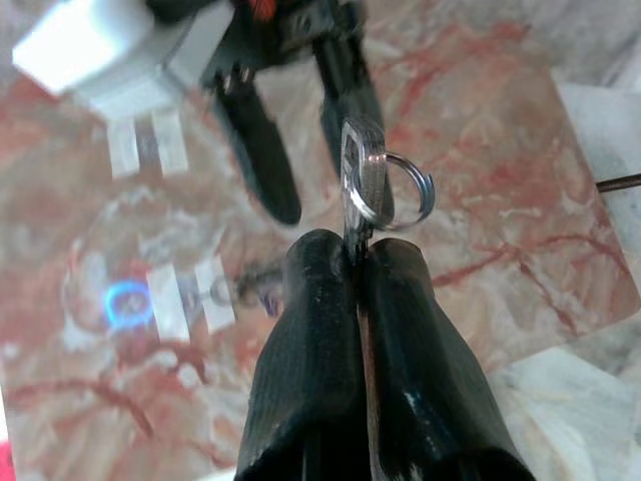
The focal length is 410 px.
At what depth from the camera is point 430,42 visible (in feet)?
2.139

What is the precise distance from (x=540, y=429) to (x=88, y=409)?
85.9 cm

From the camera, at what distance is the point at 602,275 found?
634 mm

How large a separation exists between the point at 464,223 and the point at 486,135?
154mm

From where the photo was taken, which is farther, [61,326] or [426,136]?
[426,136]

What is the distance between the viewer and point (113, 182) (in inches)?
20.34

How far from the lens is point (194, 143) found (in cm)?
54.6

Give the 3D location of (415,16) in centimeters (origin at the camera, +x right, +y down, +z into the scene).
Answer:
(14.5, -37.2, 65.7)

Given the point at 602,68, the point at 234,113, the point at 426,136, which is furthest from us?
the point at 602,68

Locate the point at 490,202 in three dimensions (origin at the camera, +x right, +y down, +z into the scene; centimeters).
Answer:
(24.9, -6.3, 61.6)

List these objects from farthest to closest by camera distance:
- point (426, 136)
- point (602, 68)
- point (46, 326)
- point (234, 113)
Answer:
point (602, 68), point (426, 136), point (46, 326), point (234, 113)

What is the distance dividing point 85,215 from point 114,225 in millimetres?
37

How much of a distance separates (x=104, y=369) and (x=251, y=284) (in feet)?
0.647

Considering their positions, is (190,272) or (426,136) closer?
(190,272)

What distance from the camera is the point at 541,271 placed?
0.613 metres

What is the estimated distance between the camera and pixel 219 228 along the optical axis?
0.529m

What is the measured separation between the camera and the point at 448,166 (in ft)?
2.012

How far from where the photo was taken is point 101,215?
50.7cm

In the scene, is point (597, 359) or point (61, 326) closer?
point (61, 326)

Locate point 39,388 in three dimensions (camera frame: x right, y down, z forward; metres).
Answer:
(-0.329, 0.164, 0.462)

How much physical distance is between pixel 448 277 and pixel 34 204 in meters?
0.549

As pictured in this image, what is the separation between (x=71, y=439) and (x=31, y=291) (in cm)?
17.8

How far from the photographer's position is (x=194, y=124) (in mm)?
551
